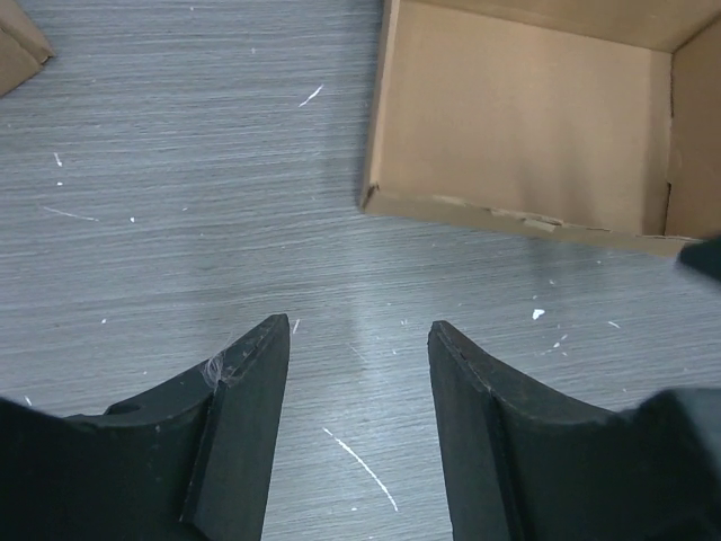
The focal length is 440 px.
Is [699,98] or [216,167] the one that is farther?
[699,98]

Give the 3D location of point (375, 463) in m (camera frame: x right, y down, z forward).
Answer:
(0.011, 0.137, 0.315)

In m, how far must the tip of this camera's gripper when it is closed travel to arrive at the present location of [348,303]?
0.175

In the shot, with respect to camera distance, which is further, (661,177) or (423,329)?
(661,177)

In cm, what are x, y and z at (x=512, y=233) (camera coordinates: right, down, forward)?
(11.8, -3.0, 34.4)

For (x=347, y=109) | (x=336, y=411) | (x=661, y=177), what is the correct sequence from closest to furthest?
(x=336, y=411)
(x=347, y=109)
(x=661, y=177)

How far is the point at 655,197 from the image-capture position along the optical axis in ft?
1.187

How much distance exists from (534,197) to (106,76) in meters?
0.336

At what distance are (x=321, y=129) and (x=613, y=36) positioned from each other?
26.5 centimetres

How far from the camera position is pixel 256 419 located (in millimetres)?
107

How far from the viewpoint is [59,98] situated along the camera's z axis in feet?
1.027

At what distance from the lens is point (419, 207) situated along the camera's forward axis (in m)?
0.302

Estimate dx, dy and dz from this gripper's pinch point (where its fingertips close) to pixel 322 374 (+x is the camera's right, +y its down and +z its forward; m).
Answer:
(-0.025, 0.056, 0.167)

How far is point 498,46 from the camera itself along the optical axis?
35.9cm

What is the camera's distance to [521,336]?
33.7cm

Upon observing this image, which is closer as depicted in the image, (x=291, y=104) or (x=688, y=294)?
(x=291, y=104)

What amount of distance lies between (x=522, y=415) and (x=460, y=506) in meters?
0.048

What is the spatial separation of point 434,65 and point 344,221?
0.147 metres

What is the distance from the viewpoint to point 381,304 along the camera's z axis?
1.071 ft

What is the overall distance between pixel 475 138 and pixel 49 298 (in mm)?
333

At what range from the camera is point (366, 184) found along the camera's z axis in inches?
12.08

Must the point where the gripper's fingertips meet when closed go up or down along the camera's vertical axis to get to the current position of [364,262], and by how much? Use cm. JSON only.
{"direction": "up", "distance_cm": 2.5}

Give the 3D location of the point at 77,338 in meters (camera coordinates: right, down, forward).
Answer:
(-0.194, 0.045, 0.299)

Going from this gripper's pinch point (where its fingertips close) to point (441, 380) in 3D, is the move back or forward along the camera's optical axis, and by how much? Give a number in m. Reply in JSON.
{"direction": "back", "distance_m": 0.024}

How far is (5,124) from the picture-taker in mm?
307

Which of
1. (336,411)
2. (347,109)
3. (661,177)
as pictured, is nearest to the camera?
(336,411)

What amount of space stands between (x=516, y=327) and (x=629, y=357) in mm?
97
